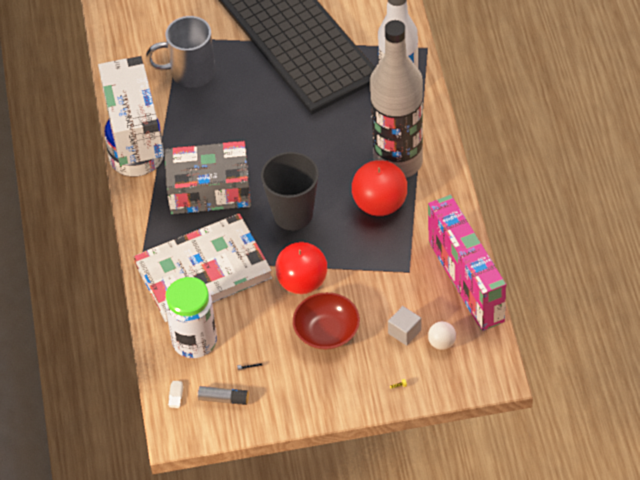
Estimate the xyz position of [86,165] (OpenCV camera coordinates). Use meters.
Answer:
(-0.466, -0.149, 4.303)

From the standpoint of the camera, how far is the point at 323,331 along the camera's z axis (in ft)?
10.201

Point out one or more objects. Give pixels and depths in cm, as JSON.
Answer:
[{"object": "bottle", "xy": [397, 104], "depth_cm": 312.8}, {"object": "box", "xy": [466, 262], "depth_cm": 305.6}]

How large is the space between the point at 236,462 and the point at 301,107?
2.662 feet

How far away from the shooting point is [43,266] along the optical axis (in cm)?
416.1

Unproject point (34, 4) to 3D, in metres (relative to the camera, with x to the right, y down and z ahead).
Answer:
(-0.605, -0.499, 4.566)

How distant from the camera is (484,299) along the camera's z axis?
119.57 inches

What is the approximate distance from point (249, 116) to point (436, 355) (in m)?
0.529

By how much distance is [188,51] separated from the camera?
3.325 metres

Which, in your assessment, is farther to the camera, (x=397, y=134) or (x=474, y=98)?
(x=474, y=98)

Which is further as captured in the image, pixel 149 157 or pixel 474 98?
pixel 474 98

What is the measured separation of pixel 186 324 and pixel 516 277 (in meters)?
1.214

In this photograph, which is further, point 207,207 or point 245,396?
point 207,207

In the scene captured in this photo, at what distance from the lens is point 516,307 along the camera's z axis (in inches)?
159.67

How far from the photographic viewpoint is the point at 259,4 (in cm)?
347.4

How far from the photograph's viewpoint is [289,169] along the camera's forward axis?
3.207 metres

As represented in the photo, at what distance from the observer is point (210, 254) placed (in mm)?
3177

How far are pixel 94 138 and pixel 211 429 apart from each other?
143.1 centimetres
